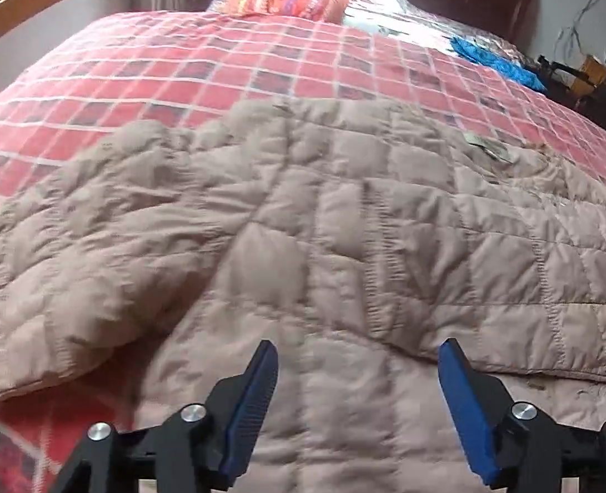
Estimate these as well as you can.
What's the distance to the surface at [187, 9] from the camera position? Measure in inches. 63.0 inches
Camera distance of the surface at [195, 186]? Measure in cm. 20.8 centimetres
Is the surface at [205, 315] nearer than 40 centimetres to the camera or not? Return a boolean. true
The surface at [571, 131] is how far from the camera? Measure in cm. 39.6 centimetres
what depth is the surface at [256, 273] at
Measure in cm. 18.0 centimetres
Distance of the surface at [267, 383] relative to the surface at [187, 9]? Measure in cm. 220.3 centimetres
